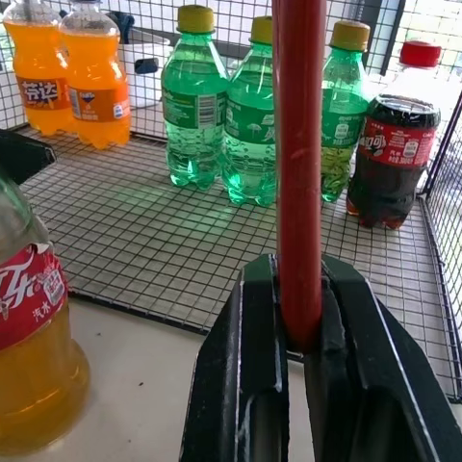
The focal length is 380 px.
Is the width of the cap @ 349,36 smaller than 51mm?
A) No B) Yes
B
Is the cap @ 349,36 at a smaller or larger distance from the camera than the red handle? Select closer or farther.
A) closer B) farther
B
